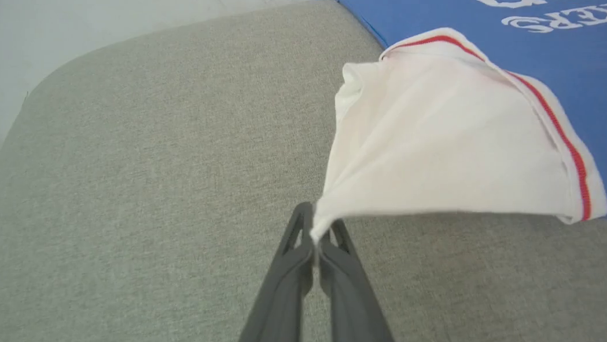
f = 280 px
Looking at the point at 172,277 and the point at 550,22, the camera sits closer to the point at 172,277.
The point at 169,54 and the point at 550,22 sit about 14.6in from each other.
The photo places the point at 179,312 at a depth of 6.2in.
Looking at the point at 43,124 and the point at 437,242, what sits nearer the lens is the point at 437,242.
